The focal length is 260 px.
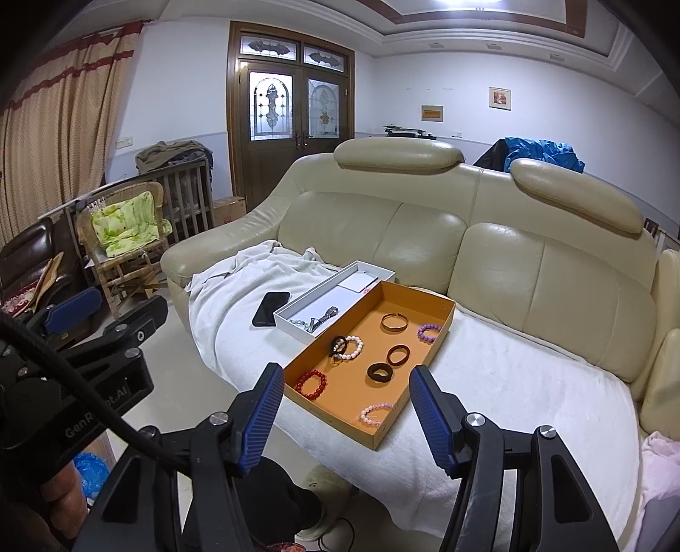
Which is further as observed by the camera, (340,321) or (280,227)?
(280,227)

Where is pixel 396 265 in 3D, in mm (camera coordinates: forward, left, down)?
(777, -155, -106)

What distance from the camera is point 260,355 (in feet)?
1.828

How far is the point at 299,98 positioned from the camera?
8.908 feet

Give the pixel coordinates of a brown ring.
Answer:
(398,354)

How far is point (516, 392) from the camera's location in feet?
1.348

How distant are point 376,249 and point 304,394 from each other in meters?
0.518

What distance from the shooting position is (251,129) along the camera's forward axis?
2.476 m

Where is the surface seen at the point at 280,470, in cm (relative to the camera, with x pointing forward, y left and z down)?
(30.0, 9.0, 23.6)

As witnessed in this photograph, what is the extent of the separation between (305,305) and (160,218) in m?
1.178

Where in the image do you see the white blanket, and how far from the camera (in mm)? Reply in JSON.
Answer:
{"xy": [238, 322], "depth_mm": 643}

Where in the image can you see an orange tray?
(442, 314)

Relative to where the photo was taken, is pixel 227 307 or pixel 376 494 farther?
pixel 227 307

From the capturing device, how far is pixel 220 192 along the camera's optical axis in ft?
8.267

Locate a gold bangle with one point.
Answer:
[394, 321]

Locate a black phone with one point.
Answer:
[270, 308]

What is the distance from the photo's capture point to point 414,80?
3.079 meters

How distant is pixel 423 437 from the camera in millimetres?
373

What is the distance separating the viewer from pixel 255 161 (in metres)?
2.727

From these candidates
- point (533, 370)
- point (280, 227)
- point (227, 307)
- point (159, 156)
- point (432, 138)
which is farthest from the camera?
point (432, 138)

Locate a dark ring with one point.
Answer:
(380,373)

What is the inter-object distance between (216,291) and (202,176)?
62.80 inches

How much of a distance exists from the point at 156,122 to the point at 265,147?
1.450 meters
